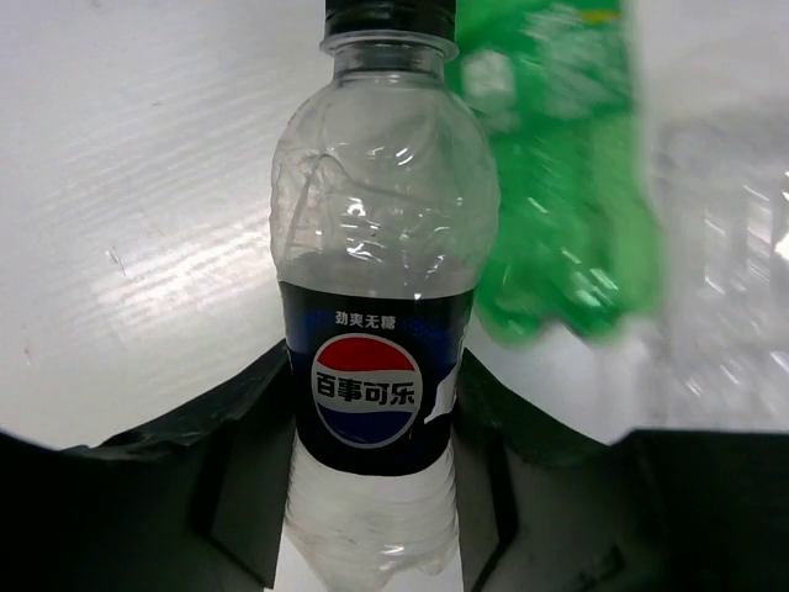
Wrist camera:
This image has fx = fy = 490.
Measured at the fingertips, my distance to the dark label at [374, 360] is 2 in.
